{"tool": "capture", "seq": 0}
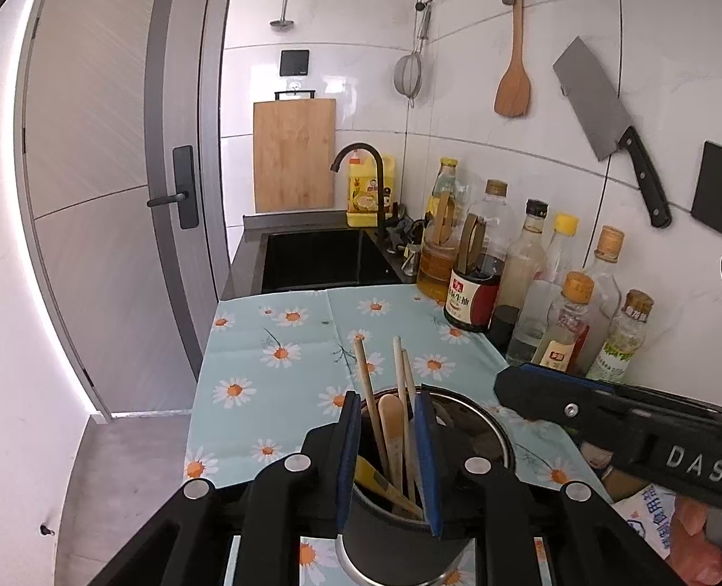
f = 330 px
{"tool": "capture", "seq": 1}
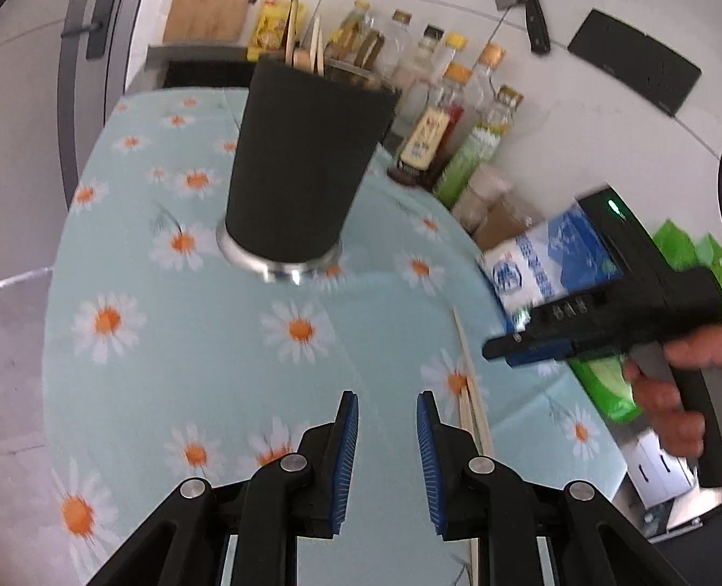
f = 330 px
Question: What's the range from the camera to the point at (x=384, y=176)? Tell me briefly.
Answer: Somewhere near 0.477 metres.

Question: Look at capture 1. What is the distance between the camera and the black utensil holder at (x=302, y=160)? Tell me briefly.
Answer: 0.203 metres or so.

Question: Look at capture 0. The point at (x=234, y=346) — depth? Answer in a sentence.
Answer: That's 0.511 metres.

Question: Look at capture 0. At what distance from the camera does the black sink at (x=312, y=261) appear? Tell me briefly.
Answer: 1.067 metres, roughly.

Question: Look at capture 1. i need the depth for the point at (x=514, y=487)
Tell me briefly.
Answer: Approximately 0.060 metres.

